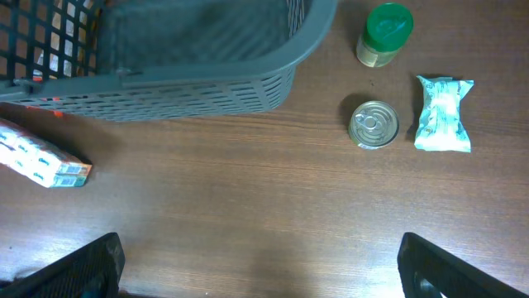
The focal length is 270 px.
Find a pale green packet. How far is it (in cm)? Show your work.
Position in the image: (441, 136)
Endpoints: (442, 150), (445, 77)
Span in pixels = √((445 - 442)² + (150 - 77)²) = 73 px
Real span ≈ 11.7 cm
Depth = focal length × real span / span in pixels = 270 × 11.7 / 73 = 43.3 cm
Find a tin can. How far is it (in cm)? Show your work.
Position in the image: (374, 124)
Endpoints: (350, 125), (398, 125)
Span in pixels = 398 - 350 = 48 px
Real span ≈ 7.5 cm
Depth = focal length × real span / span in pixels = 270 × 7.5 / 48 = 42.2 cm
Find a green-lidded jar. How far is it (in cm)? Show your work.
Position in the image: (388, 28)
Endpoints: (365, 24), (402, 46)
Span in pixels = √((402 - 365)² + (46 - 24)²) = 43 px
Real span ≈ 6.4 cm
Depth = focal length × real span / span in pixels = 270 × 6.4 / 43 = 40.2 cm
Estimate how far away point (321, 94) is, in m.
0.479
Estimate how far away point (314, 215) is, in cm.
45.4
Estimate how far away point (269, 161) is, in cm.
47.6
